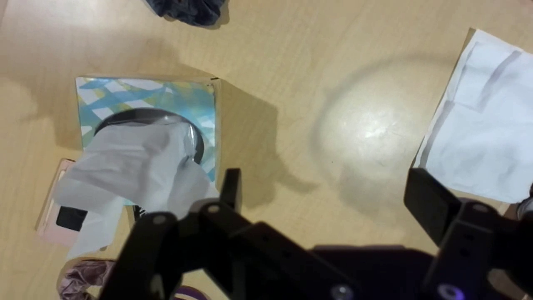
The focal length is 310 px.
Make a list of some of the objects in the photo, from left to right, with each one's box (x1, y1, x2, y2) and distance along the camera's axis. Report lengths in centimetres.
1. pink compact case: [37, 158, 79, 247]; 40.5 cm
2. white tissue: [54, 122, 218, 258]; 18.7 cm
3. white tissue: [414, 30, 533, 203]; 43.7 cm

